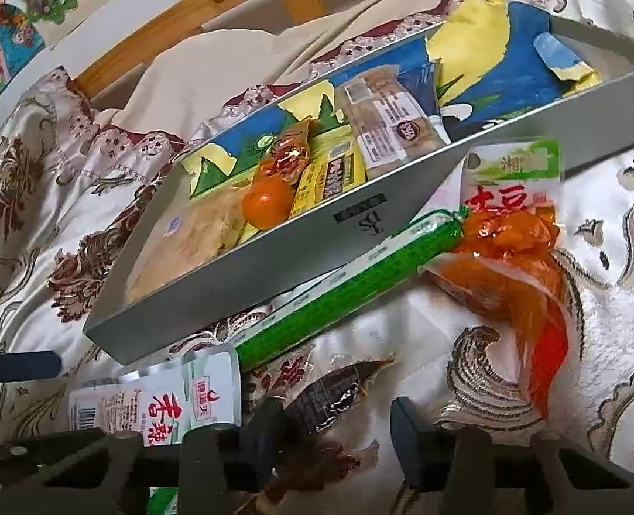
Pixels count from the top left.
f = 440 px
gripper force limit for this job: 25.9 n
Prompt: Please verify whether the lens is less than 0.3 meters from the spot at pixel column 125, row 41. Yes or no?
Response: No

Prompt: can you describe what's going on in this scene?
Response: a long grey tray with a colourful painted-looking inside sits on patterned cloth, holding several packets and a round orange item. more packages lie on the cloth in front of it, including a long green one and a clear bag with orange contents. dark gripper fingers show along the bottom edge.

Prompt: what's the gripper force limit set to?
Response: the gripper force limit is 25.9 n.

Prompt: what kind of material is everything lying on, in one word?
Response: fabric

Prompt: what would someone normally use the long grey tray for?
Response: it's for holding small items together so they're easy to store or carry.

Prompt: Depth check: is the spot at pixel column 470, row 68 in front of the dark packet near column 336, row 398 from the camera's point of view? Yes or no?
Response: No

